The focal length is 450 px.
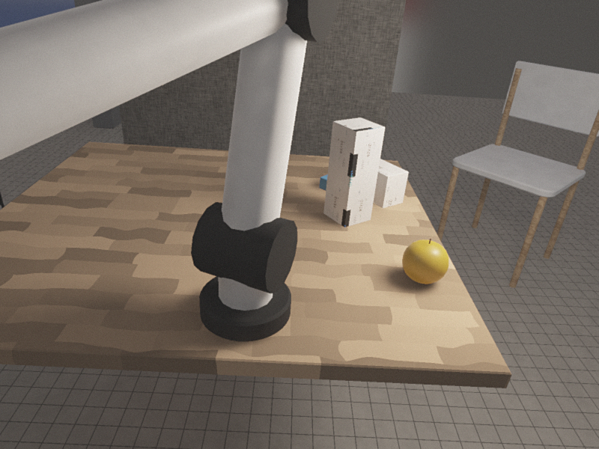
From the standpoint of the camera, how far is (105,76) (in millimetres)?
340

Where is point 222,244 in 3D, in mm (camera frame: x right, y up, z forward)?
(-98, -25, 580)

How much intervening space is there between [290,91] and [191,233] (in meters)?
0.42

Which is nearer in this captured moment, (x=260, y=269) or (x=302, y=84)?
(x=260, y=269)

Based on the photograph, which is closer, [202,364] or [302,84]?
[202,364]

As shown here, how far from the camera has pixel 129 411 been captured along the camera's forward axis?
1292 millimetres

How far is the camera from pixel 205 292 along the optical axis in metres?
0.66

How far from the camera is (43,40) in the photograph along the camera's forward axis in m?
0.31

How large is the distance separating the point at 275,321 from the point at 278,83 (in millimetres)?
314

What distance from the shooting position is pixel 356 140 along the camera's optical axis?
845mm

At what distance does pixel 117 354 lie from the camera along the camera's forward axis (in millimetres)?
591

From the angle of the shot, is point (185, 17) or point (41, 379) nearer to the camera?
point (185, 17)

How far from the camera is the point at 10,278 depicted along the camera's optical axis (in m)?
0.71

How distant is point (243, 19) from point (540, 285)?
1.96 meters

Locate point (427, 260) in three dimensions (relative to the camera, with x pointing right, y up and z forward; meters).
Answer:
(0.206, -0.059, 0.734)

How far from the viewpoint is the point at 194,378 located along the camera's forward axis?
55.68 inches

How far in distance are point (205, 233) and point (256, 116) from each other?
0.541ft

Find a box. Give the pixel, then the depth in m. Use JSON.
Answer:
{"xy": [353, 170], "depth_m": 0.876}
